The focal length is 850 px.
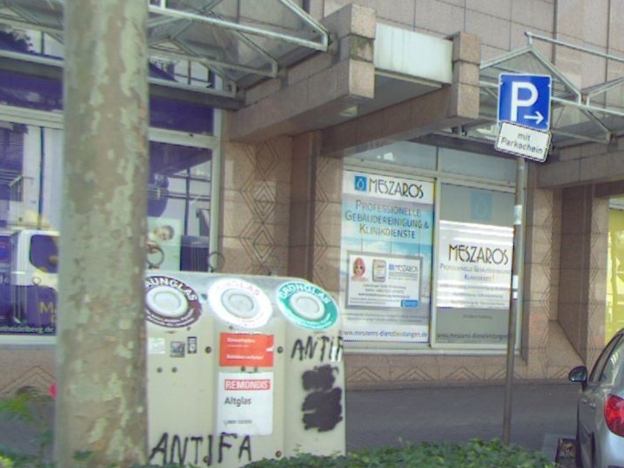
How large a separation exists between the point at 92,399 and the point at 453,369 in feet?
36.1

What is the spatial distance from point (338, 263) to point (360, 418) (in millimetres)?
3689

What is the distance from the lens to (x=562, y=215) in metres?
15.2

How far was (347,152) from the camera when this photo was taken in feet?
41.7

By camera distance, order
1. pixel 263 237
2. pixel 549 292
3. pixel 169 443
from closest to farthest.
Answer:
pixel 169 443 < pixel 263 237 < pixel 549 292

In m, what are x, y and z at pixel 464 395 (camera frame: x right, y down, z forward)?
(2.12, 2.14, 11.55)

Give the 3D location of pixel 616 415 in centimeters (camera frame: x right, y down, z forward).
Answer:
(200, 114, 536)

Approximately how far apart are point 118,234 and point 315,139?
9.60m

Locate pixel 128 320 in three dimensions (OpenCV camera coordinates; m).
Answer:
(-0.59, 0.28, 2.85)

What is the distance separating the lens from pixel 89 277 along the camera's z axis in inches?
109

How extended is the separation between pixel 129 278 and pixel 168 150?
31.1 feet

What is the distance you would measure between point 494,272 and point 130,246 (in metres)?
11.7

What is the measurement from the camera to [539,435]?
8731 mm

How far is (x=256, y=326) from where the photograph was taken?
226 inches

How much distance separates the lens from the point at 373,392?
11.5 metres

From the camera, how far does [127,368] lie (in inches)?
112

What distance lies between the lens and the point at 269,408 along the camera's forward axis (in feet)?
19.1

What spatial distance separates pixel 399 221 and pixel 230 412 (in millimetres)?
7962

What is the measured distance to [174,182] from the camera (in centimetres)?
1221

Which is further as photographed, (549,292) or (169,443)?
(549,292)

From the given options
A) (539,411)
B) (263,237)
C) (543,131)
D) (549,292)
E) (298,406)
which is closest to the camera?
(298,406)

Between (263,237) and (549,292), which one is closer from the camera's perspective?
(263,237)

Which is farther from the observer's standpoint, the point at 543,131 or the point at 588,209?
the point at 588,209
